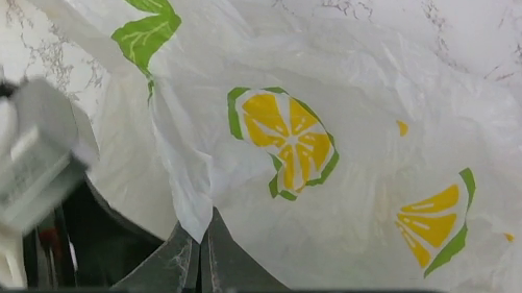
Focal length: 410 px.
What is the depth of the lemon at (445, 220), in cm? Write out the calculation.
Actual size ≈ 4.2 cm
Endpoints: (431, 197), (462, 248)
Size in the image = √((462 − 431)² + (248 − 197)²) = 60 px
Distance = focal length × actual size / size in the image = 410 × 4.2 / 60 = 28.7 cm
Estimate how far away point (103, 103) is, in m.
0.39
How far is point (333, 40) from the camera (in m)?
0.33
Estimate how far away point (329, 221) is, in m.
0.30
